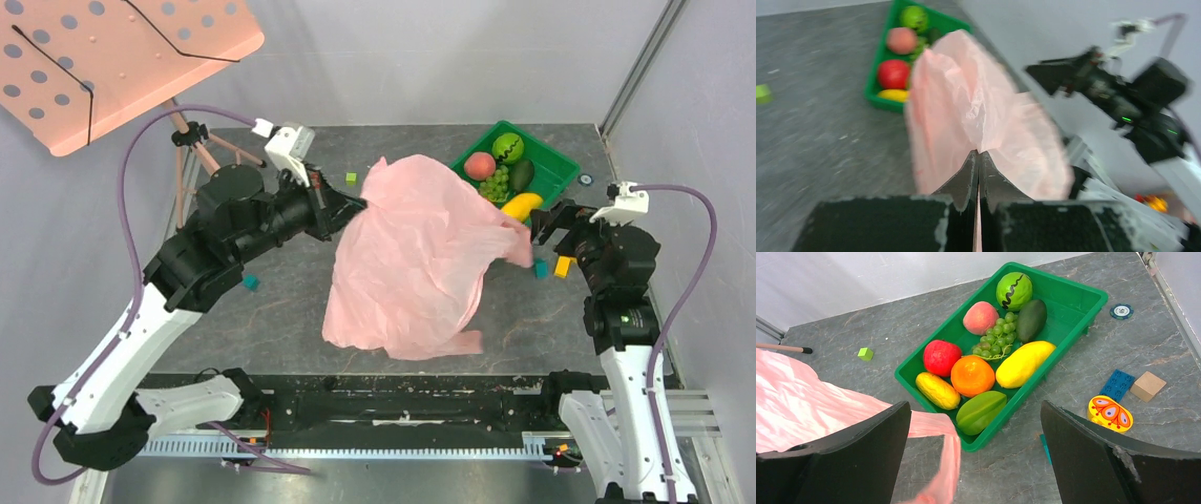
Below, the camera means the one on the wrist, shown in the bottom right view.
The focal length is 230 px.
Q1. Which way is the green tray at <1071, 291> from the gripper, left or right?
A. left B. right
A1. B

Q2. How far left/right must the TCP travel to sit in line with the blue brick at <1117, 384>?
A. right: 0.232 metres B. left: 0.232 metres
A2. A

Q3. The bumpy yellow fruit at <937, 390> right of the gripper?
A. No B. Yes
A3. A

Q4. Is the green starfruit at <981, 411> or the dark green oval fruit at <1031, 319> nearer my end effector?
A. the dark green oval fruit B. the green starfruit
A4. B

Q5. How far from the camera would you say the green ball at <1013, 291> is?
A. 0.912 metres B. 3.643 metres C. 0.456 metres D. 1.822 metres
A5. C

Q6. remaining end effector advance to the blue brick at <1117, 384>?
A. 0.046 metres B. 0.147 metres C. 0.026 metres D. 0.082 metres
A6. B

